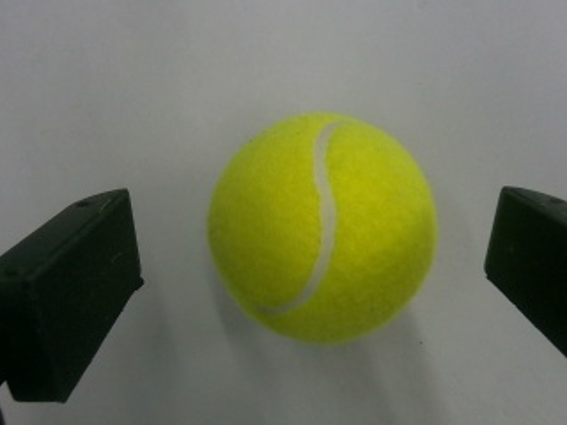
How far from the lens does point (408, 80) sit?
6.16 inches

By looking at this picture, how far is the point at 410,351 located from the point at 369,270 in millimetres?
74

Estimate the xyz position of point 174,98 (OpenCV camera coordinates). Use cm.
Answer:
(-4.4, -4.6, 15.5)

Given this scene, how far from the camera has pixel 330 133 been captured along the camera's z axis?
0.096 metres

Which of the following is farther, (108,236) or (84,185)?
(84,185)

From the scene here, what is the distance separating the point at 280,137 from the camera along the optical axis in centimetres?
10.0

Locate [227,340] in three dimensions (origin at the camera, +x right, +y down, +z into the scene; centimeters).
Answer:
(-2.1, 4.9, 14.6)

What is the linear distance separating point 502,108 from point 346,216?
11.0cm

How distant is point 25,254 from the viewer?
0.065m

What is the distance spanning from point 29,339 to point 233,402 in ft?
0.329

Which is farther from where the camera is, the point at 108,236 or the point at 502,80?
the point at 502,80

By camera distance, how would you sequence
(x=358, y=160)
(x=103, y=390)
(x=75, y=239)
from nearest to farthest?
(x=75, y=239)
(x=358, y=160)
(x=103, y=390)

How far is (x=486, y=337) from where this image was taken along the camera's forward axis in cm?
14.7

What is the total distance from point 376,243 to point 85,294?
62mm

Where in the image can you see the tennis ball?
[321,227]

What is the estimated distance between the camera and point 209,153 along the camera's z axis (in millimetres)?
153

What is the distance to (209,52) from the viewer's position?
15.7cm

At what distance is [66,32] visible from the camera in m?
0.157
